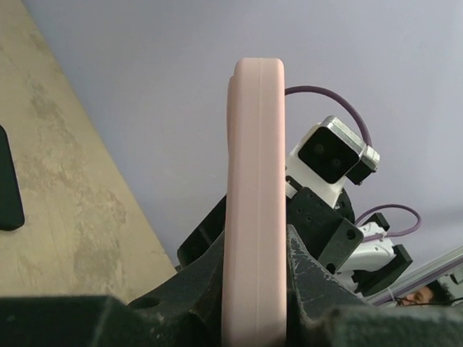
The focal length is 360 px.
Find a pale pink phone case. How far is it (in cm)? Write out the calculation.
Pixel: (255, 216)
Opposite edges: (226, 210), (284, 210)
Size in the image = 284 - 226 = 58 px
Physical size: about 1.2 cm
Depth = focal length * physical size / size in the image = 360 * 1.2 / 58 = 7.4 cm
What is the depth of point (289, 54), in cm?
79.8
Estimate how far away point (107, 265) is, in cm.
55.6
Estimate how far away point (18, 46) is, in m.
0.616
